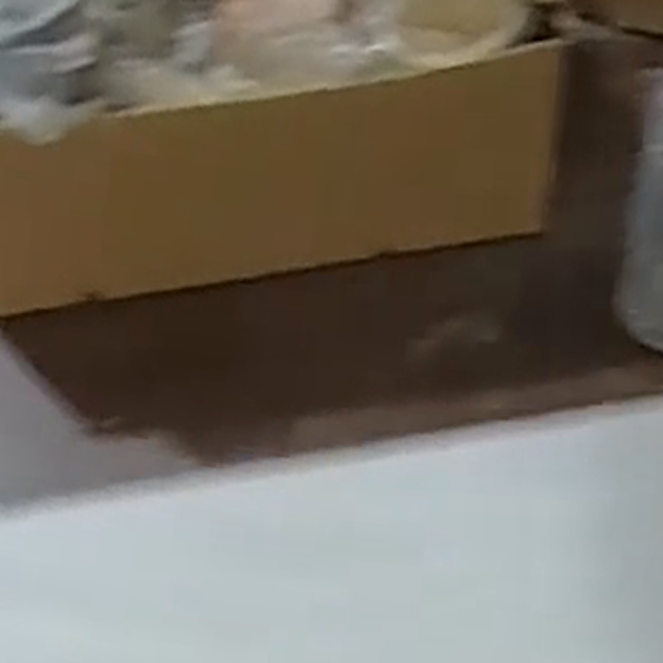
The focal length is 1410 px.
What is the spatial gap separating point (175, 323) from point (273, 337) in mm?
51

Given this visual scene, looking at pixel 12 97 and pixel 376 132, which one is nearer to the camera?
pixel 12 97

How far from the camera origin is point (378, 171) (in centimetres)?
72.0

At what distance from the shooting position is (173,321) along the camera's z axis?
71.7cm

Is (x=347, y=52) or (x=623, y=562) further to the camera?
(x=347, y=52)

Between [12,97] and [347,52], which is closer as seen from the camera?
[12,97]

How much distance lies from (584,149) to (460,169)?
9.0cm

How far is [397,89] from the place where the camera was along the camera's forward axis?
0.703 m

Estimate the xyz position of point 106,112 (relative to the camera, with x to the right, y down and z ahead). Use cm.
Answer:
(-10.8, -10.6, 67.8)

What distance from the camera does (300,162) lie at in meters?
0.714

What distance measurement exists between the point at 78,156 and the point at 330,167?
12.7cm

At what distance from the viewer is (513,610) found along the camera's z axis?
30.8cm

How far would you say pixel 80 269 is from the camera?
0.708 m

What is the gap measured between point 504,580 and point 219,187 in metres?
0.431

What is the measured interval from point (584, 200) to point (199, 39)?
0.709 feet

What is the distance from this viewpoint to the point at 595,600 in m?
0.310

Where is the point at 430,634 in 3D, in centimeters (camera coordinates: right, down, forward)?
(2.1, 6.6, 30.7)

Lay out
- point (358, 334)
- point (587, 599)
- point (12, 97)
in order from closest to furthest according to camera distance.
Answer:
point (587, 599)
point (12, 97)
point (358, 334)

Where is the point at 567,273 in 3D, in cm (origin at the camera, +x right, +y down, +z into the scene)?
(11.8, -2.9, 72.3)

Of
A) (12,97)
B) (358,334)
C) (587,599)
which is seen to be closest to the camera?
(587,599)

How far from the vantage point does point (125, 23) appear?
732 millimetres

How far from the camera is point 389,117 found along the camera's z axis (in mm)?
709

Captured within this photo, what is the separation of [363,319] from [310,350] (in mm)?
33
